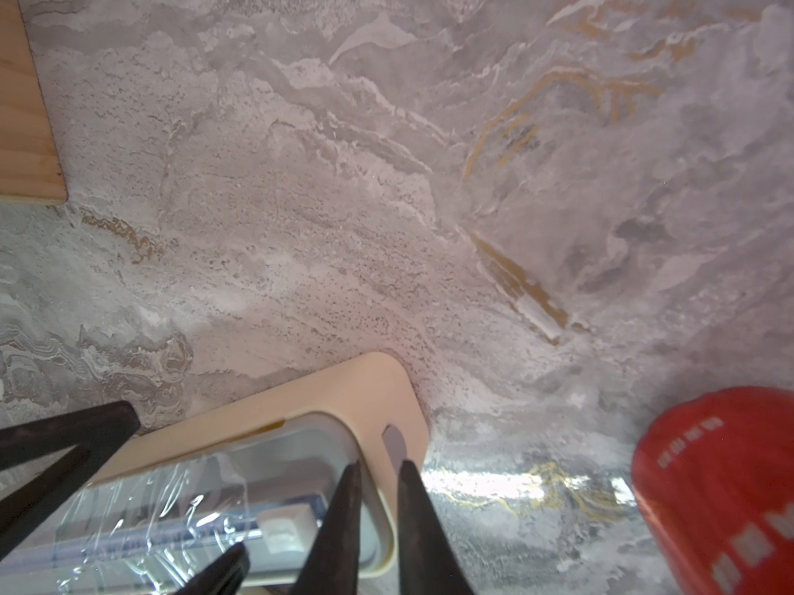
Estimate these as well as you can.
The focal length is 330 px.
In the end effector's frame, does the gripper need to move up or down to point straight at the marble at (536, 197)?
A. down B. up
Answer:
B. up
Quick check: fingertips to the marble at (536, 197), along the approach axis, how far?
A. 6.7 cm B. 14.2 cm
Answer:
A. 6.7 cm
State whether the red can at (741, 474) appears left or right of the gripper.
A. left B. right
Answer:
B. right
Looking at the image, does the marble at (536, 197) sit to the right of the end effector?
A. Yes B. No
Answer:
A. Yes
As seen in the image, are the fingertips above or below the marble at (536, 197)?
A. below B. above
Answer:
A. below
